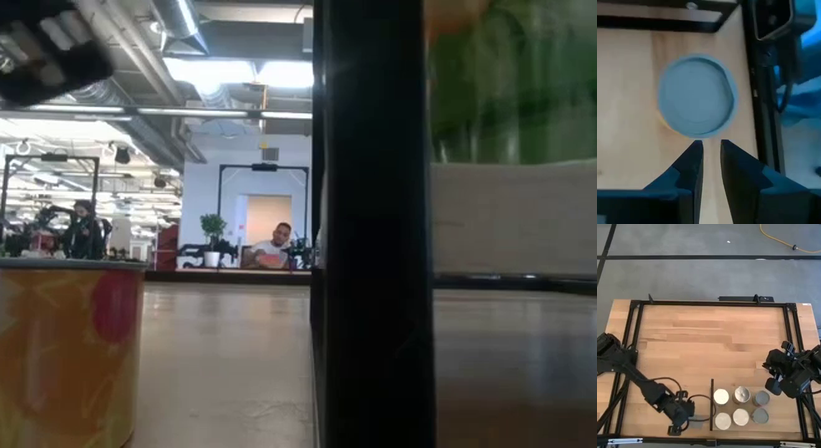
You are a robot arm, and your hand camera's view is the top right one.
The gap between the jaw tips and the lone can located at (697, 95) is about 2 in.
